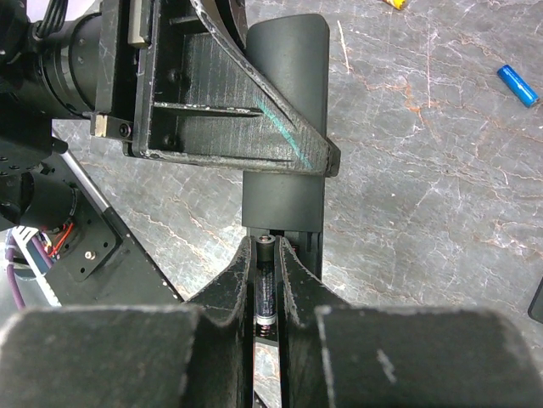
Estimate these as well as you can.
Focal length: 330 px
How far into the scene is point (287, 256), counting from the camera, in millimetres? 118 millimetres
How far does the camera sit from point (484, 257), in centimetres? 27.3 centimetres
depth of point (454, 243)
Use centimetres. 28.2 centimetres
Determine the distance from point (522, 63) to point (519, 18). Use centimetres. 4.7 centimetres
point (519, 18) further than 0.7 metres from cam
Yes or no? no
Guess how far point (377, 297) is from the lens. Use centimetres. 29.0 centimetres
